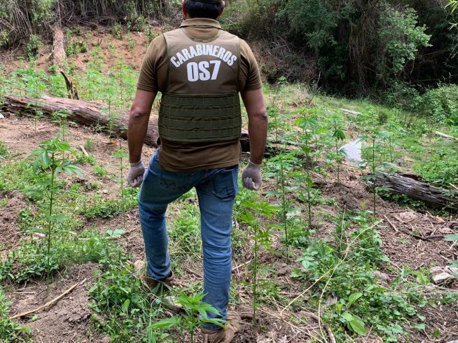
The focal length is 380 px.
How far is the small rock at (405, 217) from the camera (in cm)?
370.1
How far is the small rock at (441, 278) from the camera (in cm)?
268.0
